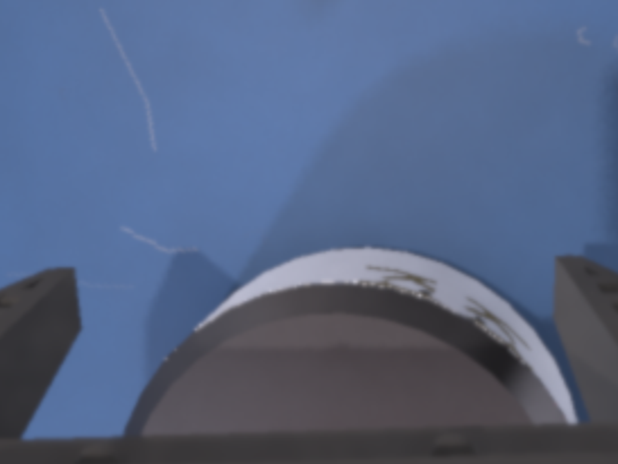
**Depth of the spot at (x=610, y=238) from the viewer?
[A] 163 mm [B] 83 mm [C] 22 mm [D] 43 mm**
A

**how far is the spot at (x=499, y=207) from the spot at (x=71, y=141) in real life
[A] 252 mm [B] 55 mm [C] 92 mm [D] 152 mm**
C

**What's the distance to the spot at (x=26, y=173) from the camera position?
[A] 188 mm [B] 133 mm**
A

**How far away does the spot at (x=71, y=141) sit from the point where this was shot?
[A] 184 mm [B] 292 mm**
A

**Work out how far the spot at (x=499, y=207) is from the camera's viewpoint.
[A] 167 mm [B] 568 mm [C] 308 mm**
A

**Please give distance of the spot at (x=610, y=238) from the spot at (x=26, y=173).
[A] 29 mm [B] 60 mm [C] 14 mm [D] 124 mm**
D

